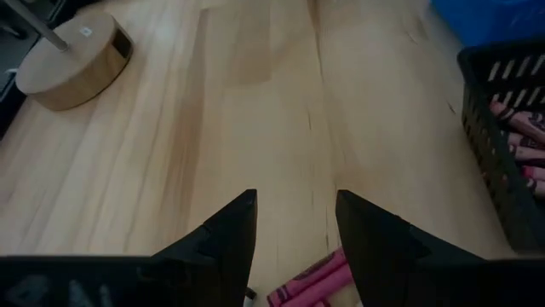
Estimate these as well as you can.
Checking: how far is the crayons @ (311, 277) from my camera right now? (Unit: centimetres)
15.9

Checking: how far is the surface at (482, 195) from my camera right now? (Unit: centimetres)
16.1

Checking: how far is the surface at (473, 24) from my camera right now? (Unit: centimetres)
18.8

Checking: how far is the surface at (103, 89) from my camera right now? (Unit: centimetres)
32.1

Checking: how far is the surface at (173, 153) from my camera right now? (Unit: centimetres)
24.4

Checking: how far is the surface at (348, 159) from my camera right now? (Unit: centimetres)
19.6

